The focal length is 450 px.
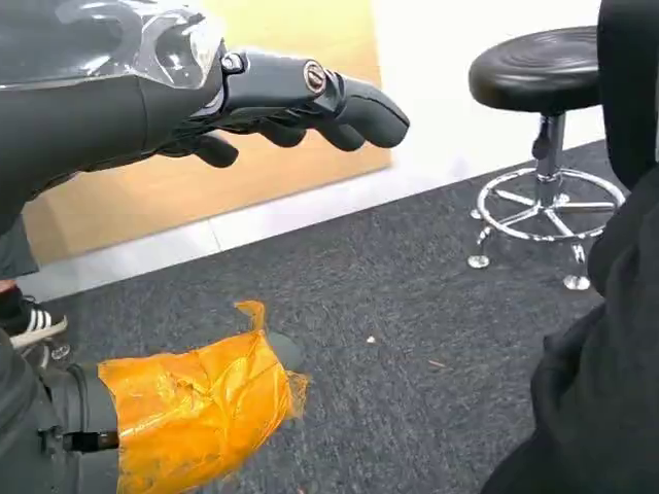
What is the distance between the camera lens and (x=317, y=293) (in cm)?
123.3

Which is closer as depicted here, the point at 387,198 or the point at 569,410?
the point at 569,410

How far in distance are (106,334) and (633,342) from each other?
1408 millimetres

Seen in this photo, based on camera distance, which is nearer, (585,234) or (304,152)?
(585,234)

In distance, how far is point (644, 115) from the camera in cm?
45.1

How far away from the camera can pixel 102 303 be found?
147.6 cm

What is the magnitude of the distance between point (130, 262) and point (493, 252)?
4.008ft

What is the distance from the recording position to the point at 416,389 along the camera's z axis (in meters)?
0.913

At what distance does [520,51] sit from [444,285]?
1.767 ft

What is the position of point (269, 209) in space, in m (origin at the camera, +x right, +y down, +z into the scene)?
(-0.210, -0.130, 1.535)

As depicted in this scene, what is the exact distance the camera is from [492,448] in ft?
2.577

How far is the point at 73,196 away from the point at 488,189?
50.48 inches

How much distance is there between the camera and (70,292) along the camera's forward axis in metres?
1.621

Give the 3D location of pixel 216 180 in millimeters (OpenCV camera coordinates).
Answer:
(-375, -220, 1456)

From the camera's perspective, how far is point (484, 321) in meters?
1.018

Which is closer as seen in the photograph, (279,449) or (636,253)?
(636,253)

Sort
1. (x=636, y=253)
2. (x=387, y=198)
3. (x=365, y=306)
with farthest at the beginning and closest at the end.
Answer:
(x=387, y=198) → (x=365, y=306) → (x=636, y=253)

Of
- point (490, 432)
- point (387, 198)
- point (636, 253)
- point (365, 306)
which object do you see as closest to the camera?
point (636, 253)

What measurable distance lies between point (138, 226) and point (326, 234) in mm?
660

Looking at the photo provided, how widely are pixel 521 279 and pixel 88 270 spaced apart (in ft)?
4.697

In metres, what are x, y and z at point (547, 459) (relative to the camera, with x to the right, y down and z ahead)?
(0.101, 0.099, 0.216)

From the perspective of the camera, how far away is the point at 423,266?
1.219 meters

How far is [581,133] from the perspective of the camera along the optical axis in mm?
1534
